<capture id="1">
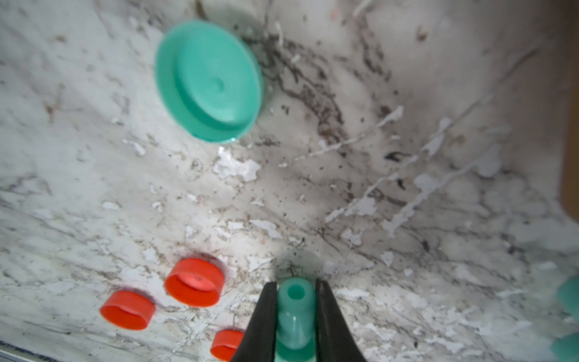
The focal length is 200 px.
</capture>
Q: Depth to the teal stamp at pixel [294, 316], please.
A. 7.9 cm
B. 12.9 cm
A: A
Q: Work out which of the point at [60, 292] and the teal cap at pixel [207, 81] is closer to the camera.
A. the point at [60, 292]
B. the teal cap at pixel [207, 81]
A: B
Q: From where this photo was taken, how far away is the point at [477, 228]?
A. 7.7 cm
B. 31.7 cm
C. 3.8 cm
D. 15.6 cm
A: A
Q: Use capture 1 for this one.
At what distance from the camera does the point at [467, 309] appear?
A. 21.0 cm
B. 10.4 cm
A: B
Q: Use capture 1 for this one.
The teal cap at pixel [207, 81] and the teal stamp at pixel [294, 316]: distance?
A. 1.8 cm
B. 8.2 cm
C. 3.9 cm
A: B
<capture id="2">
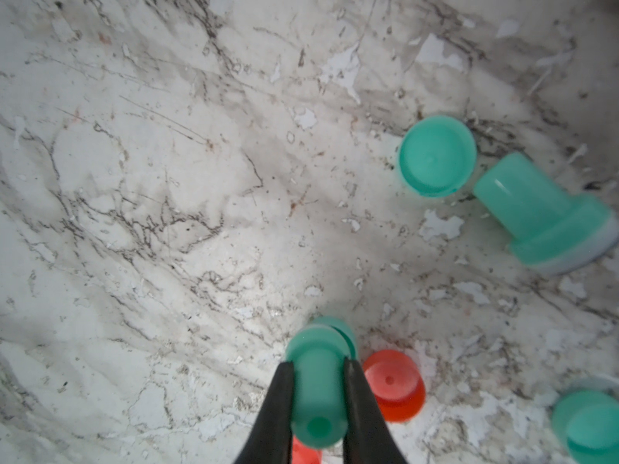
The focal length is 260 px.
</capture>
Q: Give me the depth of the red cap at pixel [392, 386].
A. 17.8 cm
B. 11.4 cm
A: B
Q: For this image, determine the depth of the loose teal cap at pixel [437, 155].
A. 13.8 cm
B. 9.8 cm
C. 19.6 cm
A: B
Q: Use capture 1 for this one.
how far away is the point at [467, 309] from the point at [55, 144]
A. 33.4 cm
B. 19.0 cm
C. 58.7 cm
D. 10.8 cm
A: B
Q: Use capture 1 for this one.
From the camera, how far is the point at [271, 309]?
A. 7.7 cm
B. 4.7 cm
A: A
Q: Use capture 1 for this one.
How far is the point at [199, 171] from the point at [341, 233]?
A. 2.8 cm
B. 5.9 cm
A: B
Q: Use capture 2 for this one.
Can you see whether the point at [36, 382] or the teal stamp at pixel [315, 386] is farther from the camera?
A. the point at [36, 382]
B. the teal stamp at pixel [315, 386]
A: A
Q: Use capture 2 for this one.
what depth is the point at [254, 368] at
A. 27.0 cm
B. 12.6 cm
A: B
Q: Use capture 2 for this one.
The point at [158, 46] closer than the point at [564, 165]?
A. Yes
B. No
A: B
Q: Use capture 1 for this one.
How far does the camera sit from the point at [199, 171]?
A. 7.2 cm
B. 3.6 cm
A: A
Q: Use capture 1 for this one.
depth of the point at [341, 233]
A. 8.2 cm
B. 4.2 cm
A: A
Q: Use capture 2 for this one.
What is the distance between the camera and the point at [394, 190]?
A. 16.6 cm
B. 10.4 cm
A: B
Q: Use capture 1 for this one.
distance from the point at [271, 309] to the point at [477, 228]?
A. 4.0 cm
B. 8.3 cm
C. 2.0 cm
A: B
